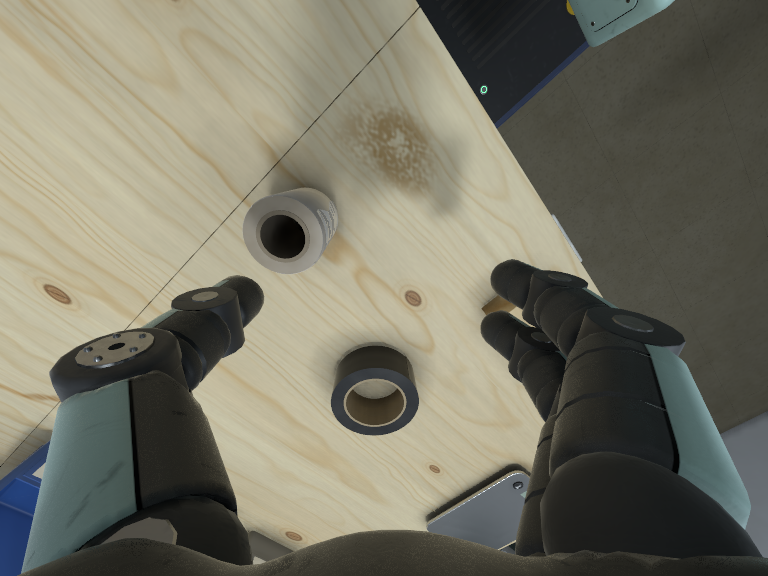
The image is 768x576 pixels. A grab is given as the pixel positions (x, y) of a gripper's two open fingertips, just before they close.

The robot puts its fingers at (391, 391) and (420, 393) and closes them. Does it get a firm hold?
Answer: Yes

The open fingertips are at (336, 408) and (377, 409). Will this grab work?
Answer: No

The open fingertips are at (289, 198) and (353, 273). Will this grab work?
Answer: No

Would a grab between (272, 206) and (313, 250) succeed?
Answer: No

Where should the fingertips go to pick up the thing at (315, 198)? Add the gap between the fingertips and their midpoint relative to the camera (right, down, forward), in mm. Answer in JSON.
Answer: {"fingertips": [[259, 187], [323, 266]], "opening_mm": 87, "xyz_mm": [-82, -53, 257]}

